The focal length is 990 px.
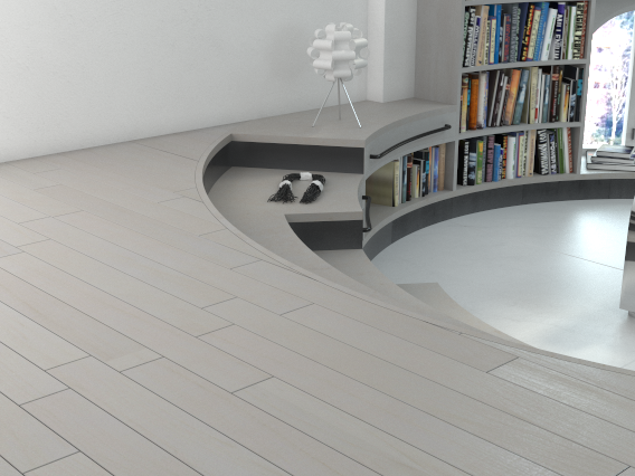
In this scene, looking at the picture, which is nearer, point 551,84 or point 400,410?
point 400,410

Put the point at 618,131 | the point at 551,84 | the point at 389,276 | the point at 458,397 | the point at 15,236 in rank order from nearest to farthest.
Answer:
the point at 458,397 < the point at 15,236 < the point at 389,276 < the point at 551,84 < the point at 618,131

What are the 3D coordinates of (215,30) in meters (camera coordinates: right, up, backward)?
(-0.52, 1.06, -5.09)

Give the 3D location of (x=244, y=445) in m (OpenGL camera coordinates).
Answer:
(-0.15, -0.43, -2.07)

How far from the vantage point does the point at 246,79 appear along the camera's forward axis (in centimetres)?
530

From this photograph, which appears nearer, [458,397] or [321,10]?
[458,397]

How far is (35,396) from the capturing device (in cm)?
228

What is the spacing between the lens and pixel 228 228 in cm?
351

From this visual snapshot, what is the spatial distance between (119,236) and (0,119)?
1327 mm

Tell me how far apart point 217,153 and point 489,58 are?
6.44 feet

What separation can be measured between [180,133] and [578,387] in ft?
10.3

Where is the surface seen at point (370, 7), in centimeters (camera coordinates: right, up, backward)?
(31, 134, -579)

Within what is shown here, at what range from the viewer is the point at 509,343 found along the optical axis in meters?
2.56

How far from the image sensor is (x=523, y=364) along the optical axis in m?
2.44

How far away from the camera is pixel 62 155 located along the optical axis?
4.58 metres

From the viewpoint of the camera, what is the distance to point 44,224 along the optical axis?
356 cm

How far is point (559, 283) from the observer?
496cm

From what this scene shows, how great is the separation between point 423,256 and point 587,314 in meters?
1.06

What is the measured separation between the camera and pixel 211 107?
5189 millimetres

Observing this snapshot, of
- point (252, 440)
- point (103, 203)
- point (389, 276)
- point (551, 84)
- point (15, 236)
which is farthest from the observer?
point (551, 84)

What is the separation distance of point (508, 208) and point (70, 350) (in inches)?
164

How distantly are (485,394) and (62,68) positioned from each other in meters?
2.98

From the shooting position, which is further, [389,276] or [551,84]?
[551,84]
